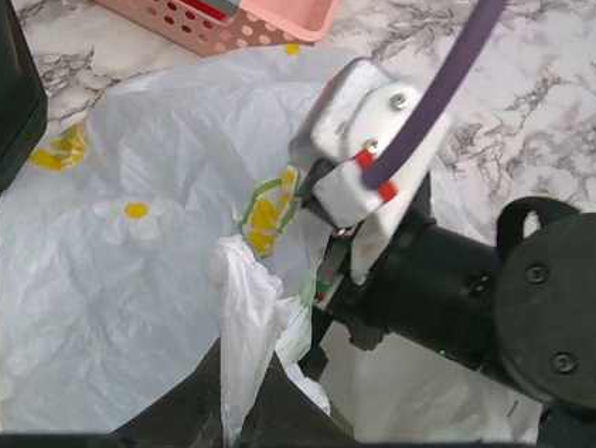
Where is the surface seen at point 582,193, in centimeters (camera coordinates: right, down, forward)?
(28.7, -3.0, 57.7)

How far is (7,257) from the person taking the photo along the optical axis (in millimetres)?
244

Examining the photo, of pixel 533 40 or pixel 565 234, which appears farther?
pixel 533 40

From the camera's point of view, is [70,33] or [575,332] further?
[70,33]

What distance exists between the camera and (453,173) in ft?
1.712

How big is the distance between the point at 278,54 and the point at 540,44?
17.39 inches

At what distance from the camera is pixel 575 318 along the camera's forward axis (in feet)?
0.527

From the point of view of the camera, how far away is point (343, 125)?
19.2cm

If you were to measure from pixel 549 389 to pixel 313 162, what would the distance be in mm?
102

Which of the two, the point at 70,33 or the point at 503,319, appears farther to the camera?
the point at 70,33

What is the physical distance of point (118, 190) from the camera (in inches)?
10.72

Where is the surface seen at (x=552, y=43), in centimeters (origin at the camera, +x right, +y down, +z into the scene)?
(28.5, -20.1, 65.4)

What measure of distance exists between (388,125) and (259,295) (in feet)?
0.388

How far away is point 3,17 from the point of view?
23.5 centimetres

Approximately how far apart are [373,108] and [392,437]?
221 millimetres

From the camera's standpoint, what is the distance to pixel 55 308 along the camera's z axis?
238 millimetres

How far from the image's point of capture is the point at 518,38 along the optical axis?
2.081 ft

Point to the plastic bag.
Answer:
[138,270]
